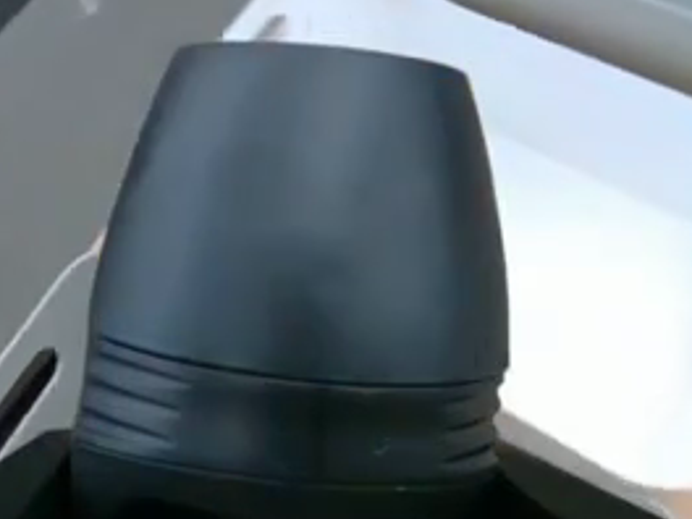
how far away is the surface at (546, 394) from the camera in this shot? 0.313 metres
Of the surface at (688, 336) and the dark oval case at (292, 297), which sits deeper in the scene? The surface at (688, 336)
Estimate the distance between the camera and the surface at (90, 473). 0.082 metres
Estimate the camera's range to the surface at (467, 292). 0.087 metres
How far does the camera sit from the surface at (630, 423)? 0.309 metres
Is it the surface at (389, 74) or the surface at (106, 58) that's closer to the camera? The surface at (389, 74)
